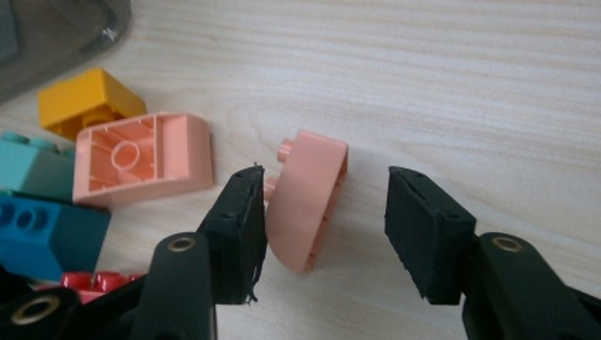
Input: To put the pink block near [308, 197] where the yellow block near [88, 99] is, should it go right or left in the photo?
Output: Left.
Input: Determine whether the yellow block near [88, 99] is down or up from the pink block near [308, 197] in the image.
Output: Up.
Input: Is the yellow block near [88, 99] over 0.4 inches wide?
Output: Yes.
